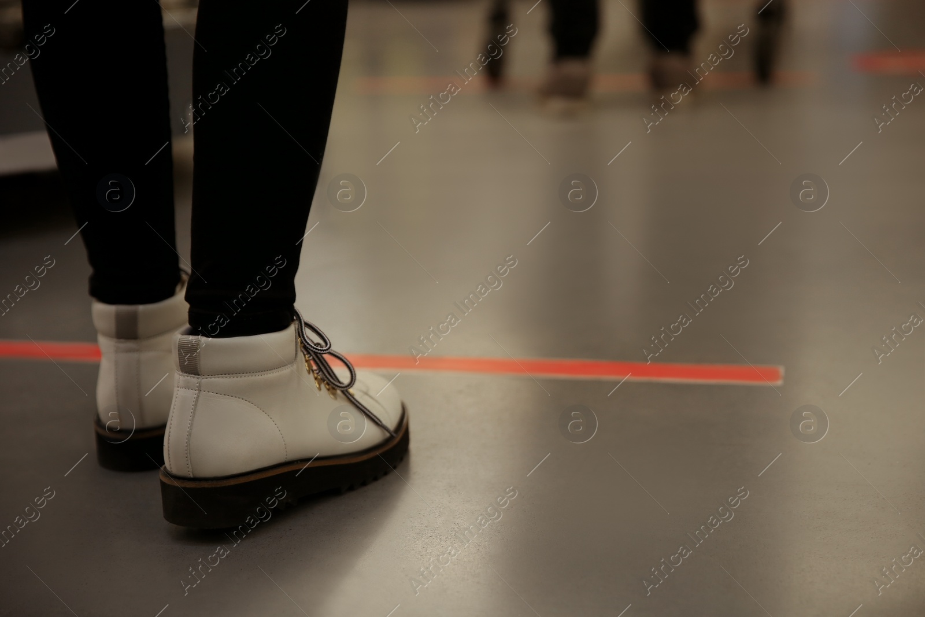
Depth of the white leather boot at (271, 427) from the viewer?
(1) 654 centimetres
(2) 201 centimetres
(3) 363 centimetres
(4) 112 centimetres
4
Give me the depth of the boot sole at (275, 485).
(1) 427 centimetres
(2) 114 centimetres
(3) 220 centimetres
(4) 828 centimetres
2
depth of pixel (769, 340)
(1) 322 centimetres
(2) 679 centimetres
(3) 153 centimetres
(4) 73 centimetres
3
